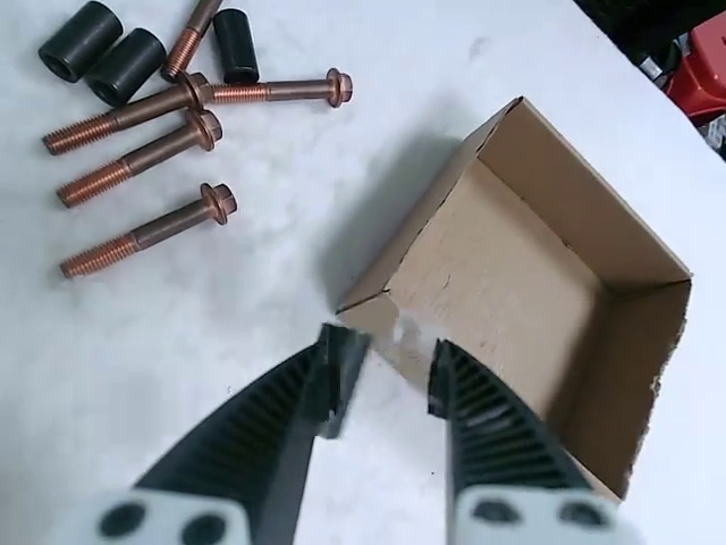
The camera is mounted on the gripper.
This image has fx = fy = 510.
pixel x=399, y=301 minus pixel x=8, y=167 depth: 6.3 cm.
pixel x=638, y=75 minus the cardboard box located at x=590, y=193 depth: 12.0 cm.
pixel x=570, y=127 minus pixel x=646, y=358 depth: 8.3 cm.
pixel x=251, y=290 distance from viewpoint: 23.4 cm.
pixel x=180, y=311 distance from viewpoint: 21.8 cm.
true distance pixel x=251, y=290 to the cardboard box located at x=590, y=193: 20.4 cm.
